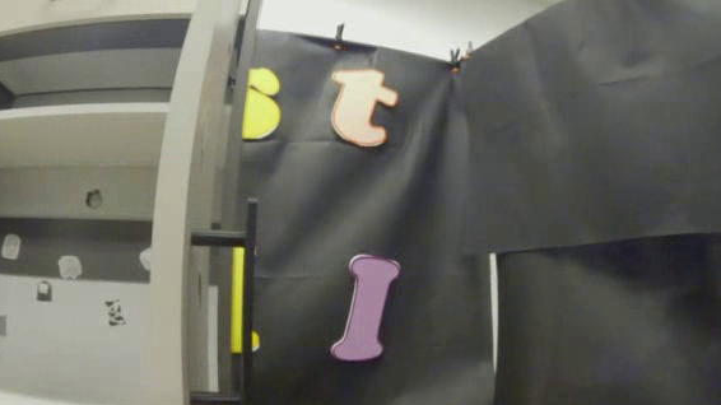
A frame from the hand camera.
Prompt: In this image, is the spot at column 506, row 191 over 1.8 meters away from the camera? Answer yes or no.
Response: No

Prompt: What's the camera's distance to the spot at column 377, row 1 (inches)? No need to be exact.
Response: Approximately 61 inches

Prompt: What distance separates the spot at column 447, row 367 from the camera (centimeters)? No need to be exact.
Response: Approximately 107 centimeters

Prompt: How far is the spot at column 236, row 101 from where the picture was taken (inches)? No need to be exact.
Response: Approximately 18 inches

